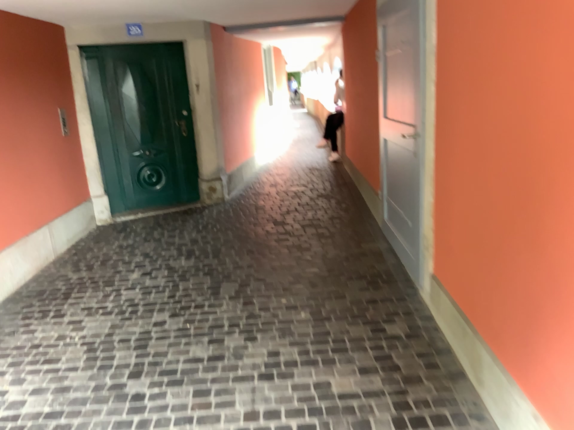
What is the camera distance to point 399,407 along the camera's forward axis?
7.13 ft

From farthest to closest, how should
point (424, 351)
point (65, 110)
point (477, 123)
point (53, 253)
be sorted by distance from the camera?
point (65, 110) > point (53, 253) > point (424, 351) > point (477, 123)

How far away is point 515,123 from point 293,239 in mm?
2945

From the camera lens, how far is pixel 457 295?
8.34 feet

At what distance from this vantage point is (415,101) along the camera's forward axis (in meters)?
3.06

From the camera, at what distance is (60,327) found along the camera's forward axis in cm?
316

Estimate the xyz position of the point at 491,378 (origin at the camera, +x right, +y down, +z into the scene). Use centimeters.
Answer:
(91, 71, 208)

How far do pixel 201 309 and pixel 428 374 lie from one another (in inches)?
60.9

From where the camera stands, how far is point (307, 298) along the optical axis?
332 cm

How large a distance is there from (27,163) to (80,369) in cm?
207

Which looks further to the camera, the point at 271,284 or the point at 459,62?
the point at 271,284

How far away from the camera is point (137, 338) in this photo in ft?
9.63

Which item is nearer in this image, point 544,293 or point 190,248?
point 544,293

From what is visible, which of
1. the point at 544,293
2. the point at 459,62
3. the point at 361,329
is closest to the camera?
the point at 544,293

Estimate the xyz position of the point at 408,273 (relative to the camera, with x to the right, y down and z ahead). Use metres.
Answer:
(0.94, 0.43, 3.58)

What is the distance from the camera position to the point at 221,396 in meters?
2.33

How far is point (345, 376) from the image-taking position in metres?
2.43

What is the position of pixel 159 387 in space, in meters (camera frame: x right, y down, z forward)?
(-0.62, 0.87, 2.43)

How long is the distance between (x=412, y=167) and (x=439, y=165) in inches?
23.9

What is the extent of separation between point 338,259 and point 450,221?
1.51 metres

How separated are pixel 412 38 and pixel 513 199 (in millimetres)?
1577

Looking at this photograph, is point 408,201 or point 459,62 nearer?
point 459,62

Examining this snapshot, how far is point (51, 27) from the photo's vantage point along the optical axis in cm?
429
